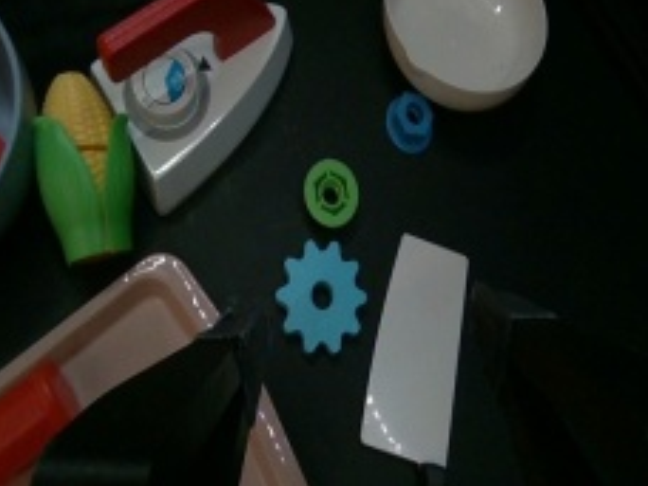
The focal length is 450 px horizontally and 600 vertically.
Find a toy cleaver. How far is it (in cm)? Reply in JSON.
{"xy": [424, 396], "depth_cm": 26.3}
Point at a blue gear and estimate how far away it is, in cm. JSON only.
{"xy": [322, 299], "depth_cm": 26.7}
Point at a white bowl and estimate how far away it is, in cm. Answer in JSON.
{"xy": [464, 18], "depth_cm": 33.0}
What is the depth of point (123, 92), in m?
0.246
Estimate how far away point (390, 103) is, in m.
0.309
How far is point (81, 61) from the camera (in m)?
0.281
